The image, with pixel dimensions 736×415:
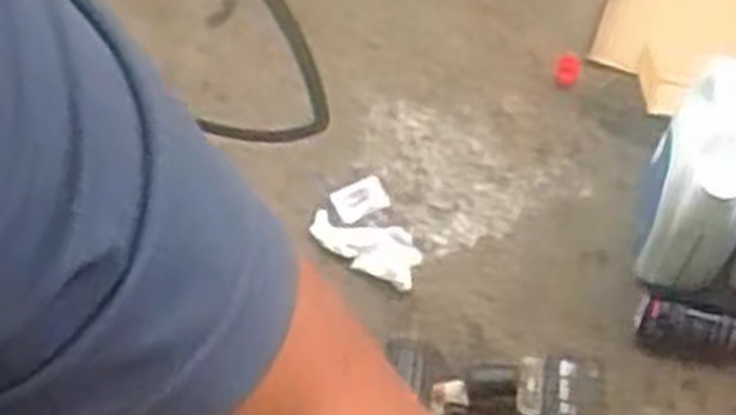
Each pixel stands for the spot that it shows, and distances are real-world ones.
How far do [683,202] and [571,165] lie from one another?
27.5 centimetres

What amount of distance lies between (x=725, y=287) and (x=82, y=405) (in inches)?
50.28

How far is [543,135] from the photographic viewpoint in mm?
1636

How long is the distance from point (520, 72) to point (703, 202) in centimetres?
41.4

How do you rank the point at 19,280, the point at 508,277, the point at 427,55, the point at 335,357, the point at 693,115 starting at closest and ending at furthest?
the point at 19,280 < the point at 335,357 < the point at 693,115 < the point at 508,277 < the point at 427,55

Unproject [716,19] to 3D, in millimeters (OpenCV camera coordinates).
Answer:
(507, -273, 1666)

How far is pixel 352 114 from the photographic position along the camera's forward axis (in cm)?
173.5

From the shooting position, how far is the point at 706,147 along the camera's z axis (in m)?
1.30

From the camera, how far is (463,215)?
5.233 feet

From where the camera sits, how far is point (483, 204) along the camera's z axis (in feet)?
5.27

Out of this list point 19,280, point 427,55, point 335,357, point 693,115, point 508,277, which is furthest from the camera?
point 427,55

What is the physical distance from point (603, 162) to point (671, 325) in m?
0.26

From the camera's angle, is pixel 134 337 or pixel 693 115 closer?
pixel 134 337

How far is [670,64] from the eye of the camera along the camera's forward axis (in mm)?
1617

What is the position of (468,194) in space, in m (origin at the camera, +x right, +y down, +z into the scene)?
(0.140, -0.019, 1.605)

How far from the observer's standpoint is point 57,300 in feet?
0.80

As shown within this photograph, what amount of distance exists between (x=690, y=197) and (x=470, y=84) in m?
0.44

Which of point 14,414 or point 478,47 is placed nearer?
point 14,414

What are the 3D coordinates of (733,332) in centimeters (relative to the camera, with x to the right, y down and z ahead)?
(45.7, 15.6, 144.6)

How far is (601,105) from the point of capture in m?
1.63

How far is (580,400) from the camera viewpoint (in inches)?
57.07

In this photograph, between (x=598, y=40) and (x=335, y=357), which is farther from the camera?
(x=598, y=40)

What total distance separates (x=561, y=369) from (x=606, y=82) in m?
0.45
